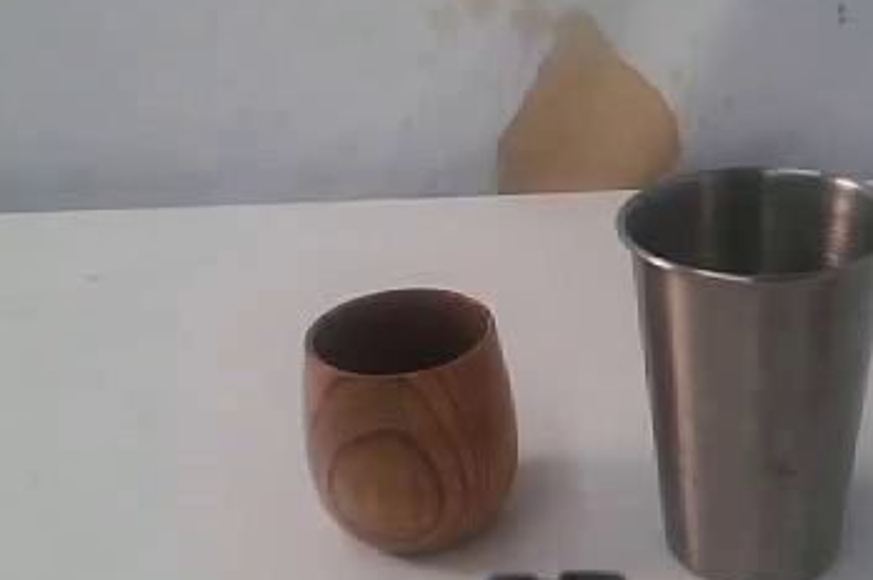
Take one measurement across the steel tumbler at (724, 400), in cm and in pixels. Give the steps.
True size ≈ 13.3 cm
Opposite edges: (688, 568), (775, 170)
Size in the image = sqrt((775 - 688)^2 + (568 - 170)^2) = 407 px
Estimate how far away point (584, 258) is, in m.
0.636
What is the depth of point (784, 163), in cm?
71.9
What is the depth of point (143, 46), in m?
0.693
